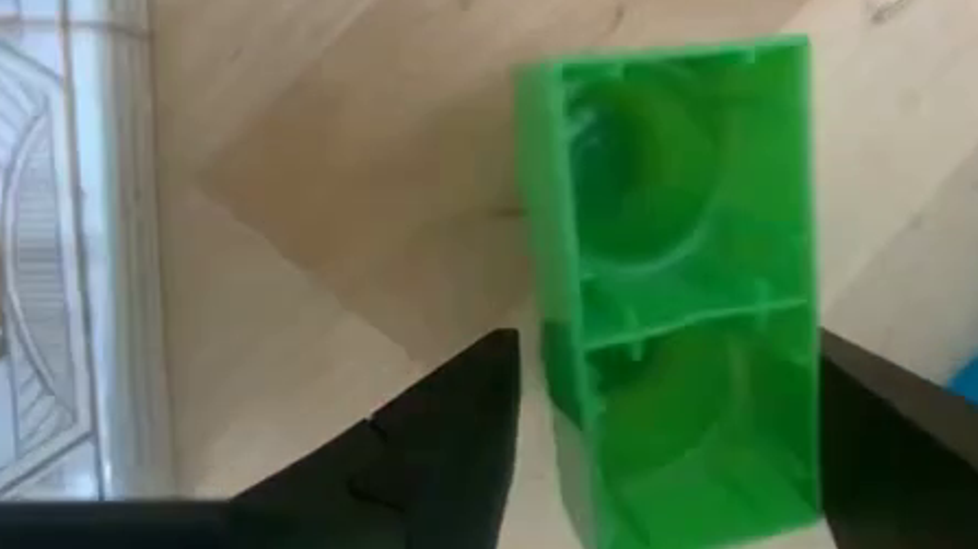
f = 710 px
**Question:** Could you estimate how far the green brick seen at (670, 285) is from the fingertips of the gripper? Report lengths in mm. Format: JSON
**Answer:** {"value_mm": 16}

